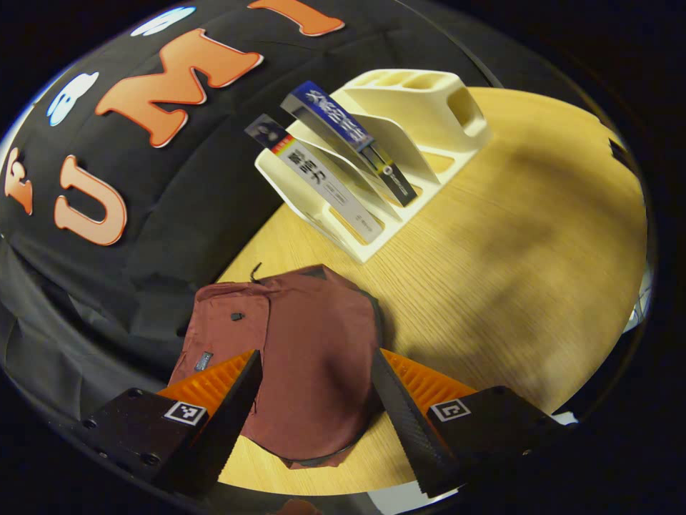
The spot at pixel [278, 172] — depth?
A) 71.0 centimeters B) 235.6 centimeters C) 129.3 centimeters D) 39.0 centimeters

D) 39.0 centimeters

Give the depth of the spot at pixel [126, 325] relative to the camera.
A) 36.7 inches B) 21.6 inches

B) 21.6 inches

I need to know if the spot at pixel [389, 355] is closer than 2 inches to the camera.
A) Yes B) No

B) No

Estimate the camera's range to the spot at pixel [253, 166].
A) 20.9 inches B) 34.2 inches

A) 20.9 inches

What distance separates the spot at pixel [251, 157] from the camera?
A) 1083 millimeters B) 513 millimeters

B) 513 millimeters

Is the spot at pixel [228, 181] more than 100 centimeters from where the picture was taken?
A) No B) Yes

A) No

